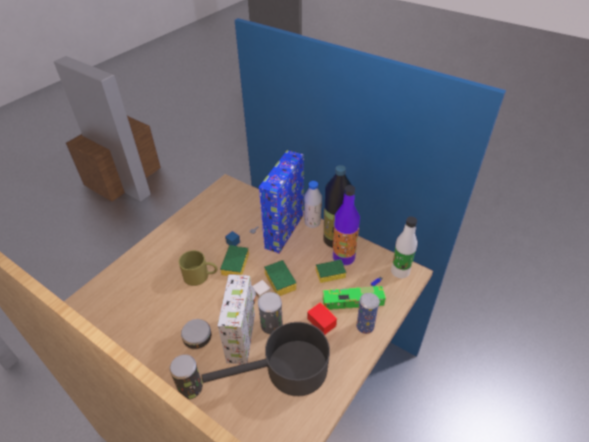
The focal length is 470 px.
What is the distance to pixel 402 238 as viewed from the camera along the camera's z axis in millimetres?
1401

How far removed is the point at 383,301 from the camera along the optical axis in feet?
4.623

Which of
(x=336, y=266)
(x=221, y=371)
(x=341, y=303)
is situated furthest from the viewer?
(x=336, y=266)

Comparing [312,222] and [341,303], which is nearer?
[341,303]

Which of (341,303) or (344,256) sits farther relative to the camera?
(344,256)

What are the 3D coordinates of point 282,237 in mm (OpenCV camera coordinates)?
(-40, 55, 1558)

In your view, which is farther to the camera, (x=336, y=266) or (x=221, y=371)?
(x=336, y=266)

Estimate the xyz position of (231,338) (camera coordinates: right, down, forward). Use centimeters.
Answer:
(-16.2, 30.2, 120.1)

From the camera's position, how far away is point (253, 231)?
165.3 centimetres

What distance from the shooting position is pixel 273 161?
1921mm

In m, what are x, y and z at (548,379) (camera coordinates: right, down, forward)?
(1.106, 0.690, 2.067)

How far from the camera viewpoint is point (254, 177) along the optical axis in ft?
6.775

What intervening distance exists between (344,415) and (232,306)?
1030mm

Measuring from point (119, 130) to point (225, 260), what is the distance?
1.431m

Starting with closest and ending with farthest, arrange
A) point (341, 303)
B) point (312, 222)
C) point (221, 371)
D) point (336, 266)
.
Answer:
point (221, 371)
point (341, 303)
point (336, 266)
point (312, 222)

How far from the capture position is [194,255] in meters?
1.505

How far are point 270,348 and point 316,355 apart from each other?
13.3 cm

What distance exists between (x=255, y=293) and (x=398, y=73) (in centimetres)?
77.4

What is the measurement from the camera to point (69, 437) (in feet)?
6.254

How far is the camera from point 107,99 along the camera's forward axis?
95.32 inches

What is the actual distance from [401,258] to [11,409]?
5.846ft

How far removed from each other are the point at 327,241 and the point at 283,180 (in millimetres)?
293

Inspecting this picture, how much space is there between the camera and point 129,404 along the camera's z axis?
35.35 inches
